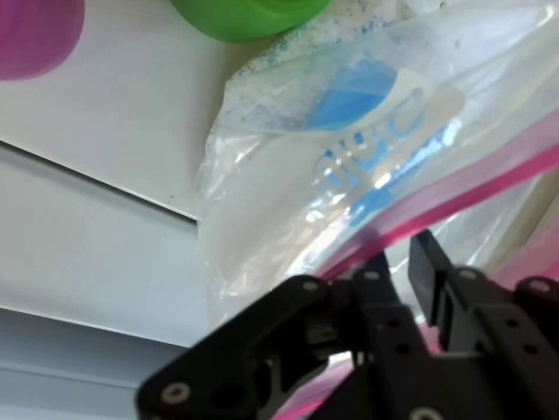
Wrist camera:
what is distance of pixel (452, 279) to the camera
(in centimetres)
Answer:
Around 12 cm.
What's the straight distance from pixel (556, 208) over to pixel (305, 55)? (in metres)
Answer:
About 0.31 m.
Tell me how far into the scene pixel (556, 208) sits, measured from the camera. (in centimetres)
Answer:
About 39 cm from the camera.
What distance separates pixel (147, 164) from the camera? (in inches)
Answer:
I'd estimate 10 in.
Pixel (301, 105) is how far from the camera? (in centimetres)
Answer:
23 cm from the camera.
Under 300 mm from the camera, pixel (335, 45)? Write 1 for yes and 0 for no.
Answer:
1
